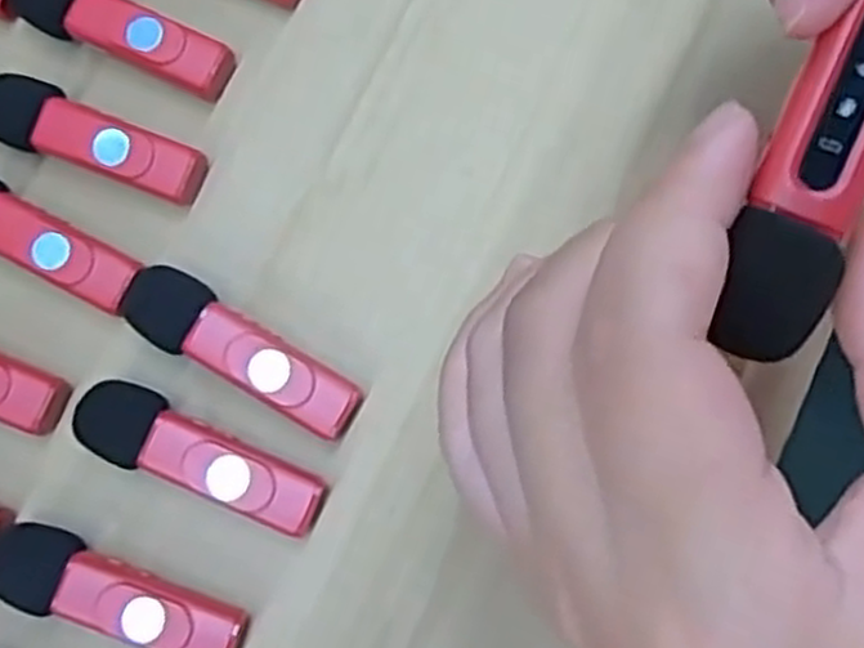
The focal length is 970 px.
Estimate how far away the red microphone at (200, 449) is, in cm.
24.6
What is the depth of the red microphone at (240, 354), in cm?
25.0
